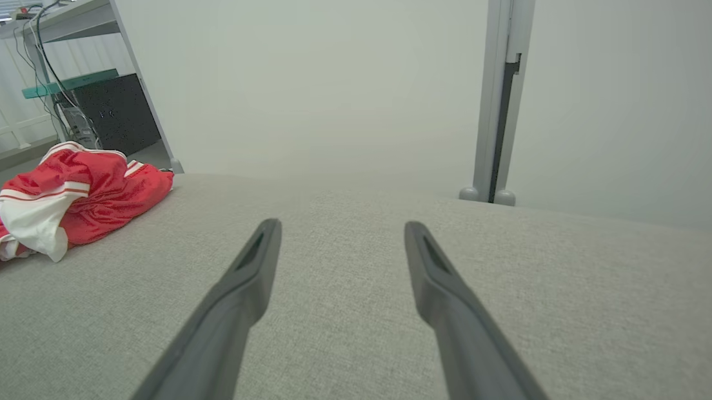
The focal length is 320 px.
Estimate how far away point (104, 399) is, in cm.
21.3
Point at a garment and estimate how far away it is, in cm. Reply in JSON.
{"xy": [60, 202], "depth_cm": 36.4}
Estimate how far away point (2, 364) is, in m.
0.249
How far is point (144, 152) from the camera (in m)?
2.028
